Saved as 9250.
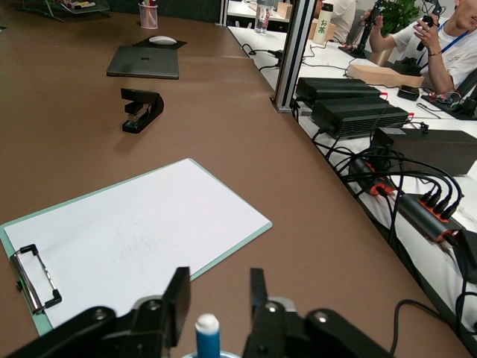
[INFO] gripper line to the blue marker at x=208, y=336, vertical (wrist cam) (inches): 1.5 down
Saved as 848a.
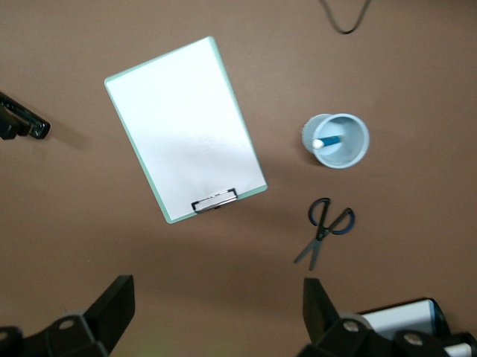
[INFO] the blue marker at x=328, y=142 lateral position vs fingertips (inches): 6.4 to the right
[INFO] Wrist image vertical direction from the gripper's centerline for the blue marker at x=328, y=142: up
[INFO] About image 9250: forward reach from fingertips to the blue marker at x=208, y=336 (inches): 0.4
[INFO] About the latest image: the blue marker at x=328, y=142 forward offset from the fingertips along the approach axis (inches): 13.1
